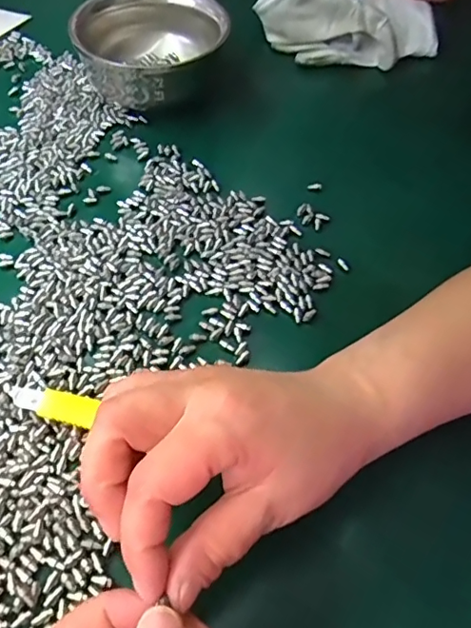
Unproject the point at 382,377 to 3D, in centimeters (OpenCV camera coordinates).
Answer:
(6.7, 2.8, 25.5)

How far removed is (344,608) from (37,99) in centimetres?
42.9

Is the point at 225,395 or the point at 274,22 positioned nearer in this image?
the point at 225,395

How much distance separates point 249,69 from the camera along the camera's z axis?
51.7cm

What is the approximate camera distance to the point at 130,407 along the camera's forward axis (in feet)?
0.701

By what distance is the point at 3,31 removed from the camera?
507mm

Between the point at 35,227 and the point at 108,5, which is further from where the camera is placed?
the point at 108,5

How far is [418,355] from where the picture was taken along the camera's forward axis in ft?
0.864

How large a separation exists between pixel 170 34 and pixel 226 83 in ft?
0.274

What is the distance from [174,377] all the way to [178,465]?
4.0cm

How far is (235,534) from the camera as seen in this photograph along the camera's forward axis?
0.217m

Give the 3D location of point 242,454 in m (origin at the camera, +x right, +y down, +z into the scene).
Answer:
(0.002, 0.052, 0.209)

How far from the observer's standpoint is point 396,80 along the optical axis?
0.514 metres

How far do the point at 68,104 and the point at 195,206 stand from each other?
162 mm

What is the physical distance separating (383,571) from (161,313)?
0.598ft

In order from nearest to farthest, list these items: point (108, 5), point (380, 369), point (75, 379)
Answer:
1. point (380, 369)
2. point (75, 379)
3. point (108, 5)

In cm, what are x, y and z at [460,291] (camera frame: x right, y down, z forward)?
(12.3, -1.3, 30.5)

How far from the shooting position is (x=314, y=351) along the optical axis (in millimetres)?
330

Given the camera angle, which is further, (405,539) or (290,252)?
(290,252)

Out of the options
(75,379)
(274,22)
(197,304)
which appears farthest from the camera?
(274,22)

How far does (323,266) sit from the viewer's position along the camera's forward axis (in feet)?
1.202

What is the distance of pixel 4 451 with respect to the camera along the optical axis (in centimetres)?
28.2

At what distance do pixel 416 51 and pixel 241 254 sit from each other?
0.315 metres
